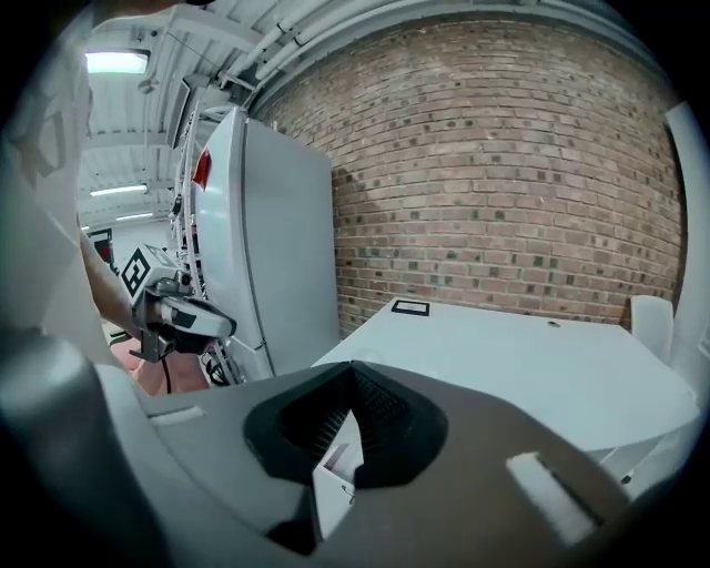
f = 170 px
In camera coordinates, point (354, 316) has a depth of 102 cm.
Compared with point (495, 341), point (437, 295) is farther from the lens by 32 cm.
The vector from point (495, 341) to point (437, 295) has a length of 34 cm.
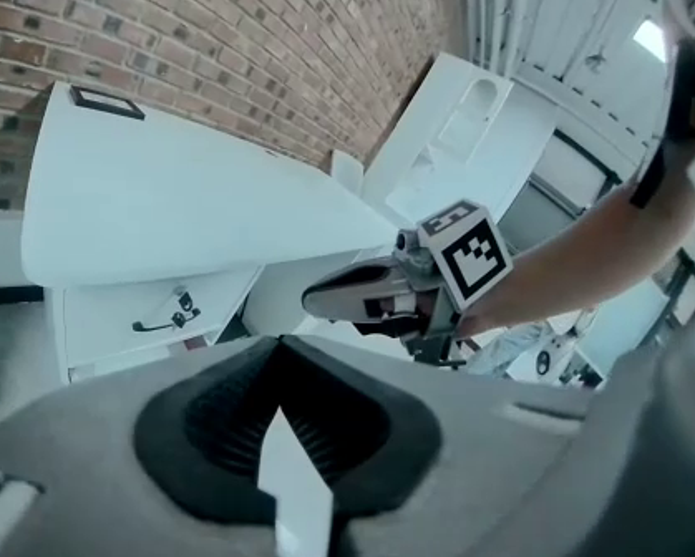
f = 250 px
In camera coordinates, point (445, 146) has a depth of 152 cm.
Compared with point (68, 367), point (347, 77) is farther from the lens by 72 cm.
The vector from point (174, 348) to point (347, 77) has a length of 128 cm.
